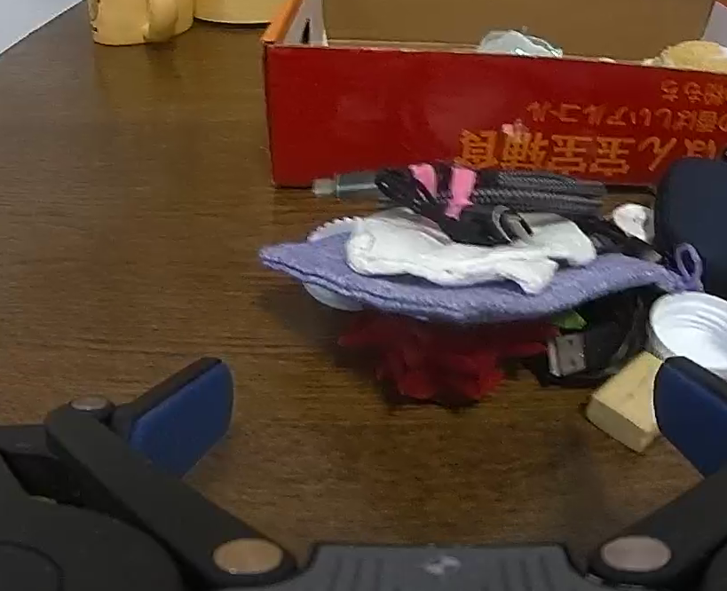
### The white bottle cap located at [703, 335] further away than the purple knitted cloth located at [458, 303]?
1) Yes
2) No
1) Yes

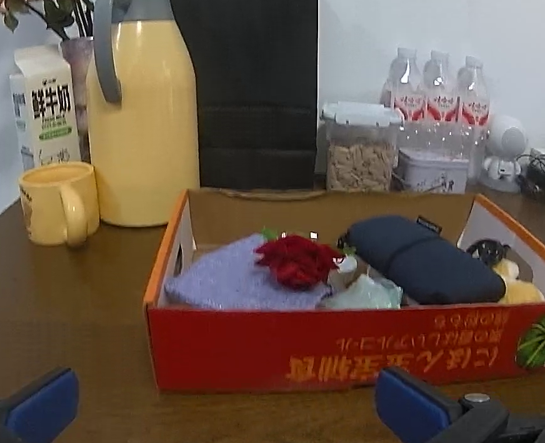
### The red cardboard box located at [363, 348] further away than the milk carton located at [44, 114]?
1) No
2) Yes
1) No

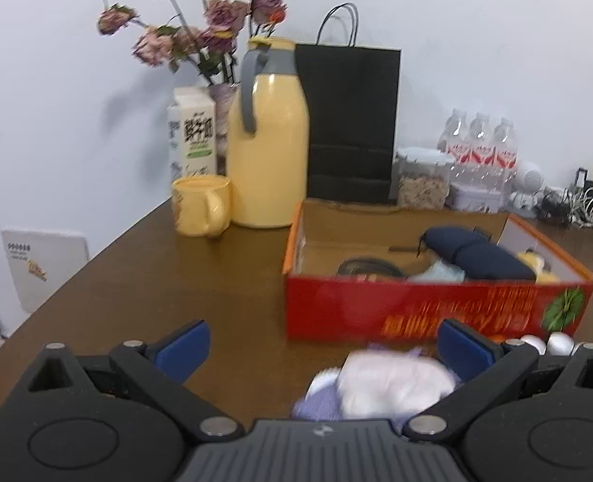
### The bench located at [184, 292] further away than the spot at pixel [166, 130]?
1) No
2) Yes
1) No

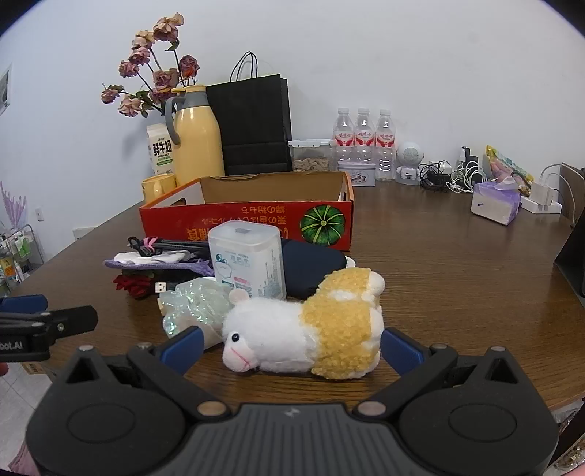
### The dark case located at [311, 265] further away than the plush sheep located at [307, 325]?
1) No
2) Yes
2) Yes

